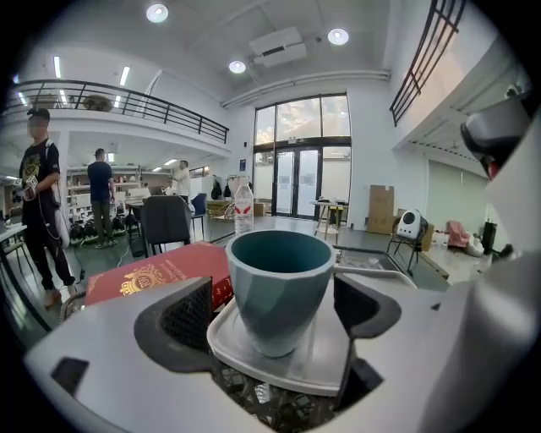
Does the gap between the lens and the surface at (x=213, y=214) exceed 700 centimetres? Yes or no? no
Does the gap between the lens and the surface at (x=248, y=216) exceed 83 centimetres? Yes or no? no
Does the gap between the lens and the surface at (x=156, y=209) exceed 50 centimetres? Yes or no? yes
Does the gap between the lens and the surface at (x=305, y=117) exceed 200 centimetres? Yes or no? yes
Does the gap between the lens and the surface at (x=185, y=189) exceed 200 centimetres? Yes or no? yes
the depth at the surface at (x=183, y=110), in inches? 107.1 inches
